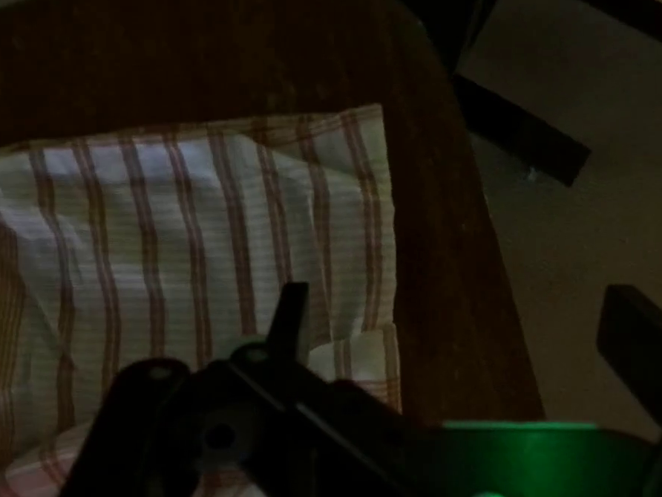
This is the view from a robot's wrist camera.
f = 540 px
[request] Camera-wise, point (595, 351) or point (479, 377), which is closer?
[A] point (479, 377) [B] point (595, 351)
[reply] A
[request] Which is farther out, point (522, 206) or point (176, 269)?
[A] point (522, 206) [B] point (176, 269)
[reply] A
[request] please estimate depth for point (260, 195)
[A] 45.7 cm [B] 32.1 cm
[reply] B
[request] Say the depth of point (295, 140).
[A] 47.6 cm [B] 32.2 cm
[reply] B
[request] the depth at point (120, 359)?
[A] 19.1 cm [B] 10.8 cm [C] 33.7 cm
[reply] C
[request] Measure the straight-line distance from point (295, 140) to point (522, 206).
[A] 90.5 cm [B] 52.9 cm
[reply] A
